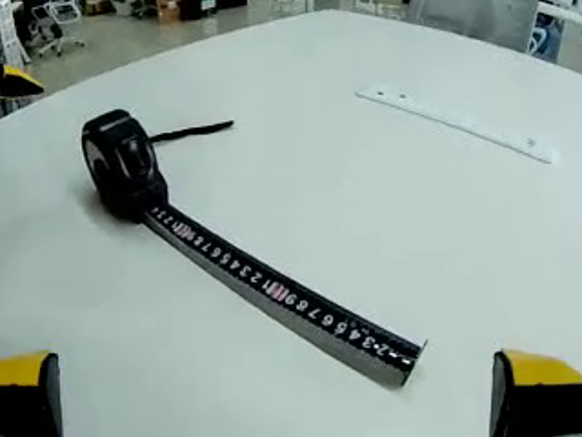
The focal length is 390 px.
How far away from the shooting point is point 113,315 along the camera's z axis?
0.25 metres

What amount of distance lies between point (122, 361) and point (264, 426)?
0.324 ft

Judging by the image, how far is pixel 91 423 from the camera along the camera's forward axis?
0.18 meters

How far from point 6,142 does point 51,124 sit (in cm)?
7.7

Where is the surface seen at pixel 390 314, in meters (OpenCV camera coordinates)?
(0.068, 0.067, 0.254)

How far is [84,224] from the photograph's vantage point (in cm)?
31.6

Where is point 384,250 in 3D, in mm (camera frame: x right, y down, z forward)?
(74, 26, 301)

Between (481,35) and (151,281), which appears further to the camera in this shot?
(481,35)

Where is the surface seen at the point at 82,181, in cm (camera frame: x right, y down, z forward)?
(-22.1, -3.5, 36.6)

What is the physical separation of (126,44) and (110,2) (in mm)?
2035

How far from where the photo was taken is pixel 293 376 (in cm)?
22.0

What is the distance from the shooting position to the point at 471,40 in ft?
2.75

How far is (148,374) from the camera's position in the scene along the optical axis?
0.21m

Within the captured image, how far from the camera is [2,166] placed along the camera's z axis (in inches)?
15.36

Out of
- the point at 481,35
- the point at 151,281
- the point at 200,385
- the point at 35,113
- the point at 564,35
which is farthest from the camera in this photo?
the point at 564,35

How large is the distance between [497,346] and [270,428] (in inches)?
6.18

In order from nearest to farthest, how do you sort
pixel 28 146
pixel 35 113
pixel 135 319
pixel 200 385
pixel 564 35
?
1. pixel 200 385
2. pixel 135 319
3. pixel 28 146
4. pixel 35 113
5. pixel 564 35

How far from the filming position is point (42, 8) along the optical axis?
3.23 meters

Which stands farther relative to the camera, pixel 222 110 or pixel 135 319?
pixel 222 110

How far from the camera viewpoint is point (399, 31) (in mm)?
856

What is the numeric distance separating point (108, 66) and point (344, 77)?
10.149 feet

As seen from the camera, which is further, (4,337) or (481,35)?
(481,35)

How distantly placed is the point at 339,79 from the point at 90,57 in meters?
3.58
